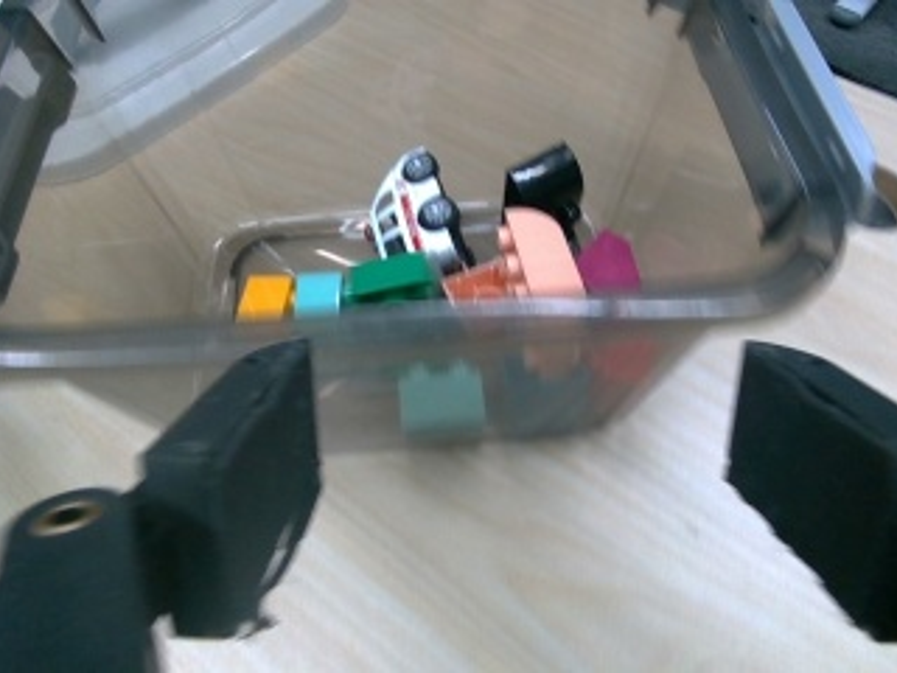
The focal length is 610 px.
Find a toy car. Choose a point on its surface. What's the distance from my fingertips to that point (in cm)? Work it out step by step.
Where the fingertips would meet: at (518, 371), depth ≈ 11.2 cm
Toy car: at (416, 211), depth ≈ 26.2 cm
Forward = object depth − fingertip depth = 26.2 − 11.2 = 15.0 cm
Right of the fingertips ≈ -3.2 cm
Down from the fingertips ≈ -6.0 cm
Distance = √(forward² + right² + down²) = √(15.0² + (-3.2)² + (-6.0)²) = 16.5 cm
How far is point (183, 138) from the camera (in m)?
0.258
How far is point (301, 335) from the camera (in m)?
0.131
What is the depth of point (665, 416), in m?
0.264
